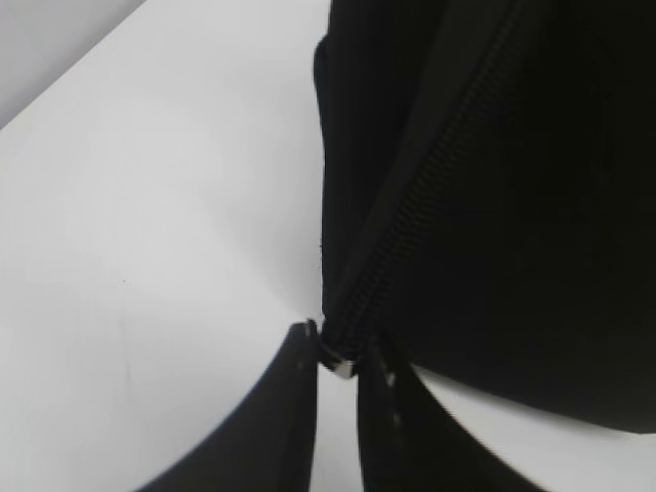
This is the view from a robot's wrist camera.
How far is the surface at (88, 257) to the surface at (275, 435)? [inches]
11.1 in

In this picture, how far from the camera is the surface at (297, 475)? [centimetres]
7.4 cm

